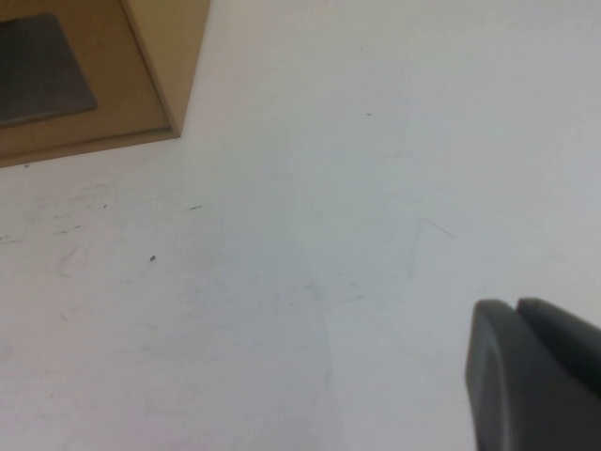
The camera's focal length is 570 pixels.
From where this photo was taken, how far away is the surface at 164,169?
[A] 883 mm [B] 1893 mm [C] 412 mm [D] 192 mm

C

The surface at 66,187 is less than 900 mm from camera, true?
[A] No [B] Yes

B

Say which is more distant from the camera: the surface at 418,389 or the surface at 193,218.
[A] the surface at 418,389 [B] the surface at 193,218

B

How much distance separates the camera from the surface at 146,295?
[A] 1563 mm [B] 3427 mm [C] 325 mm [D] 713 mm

C

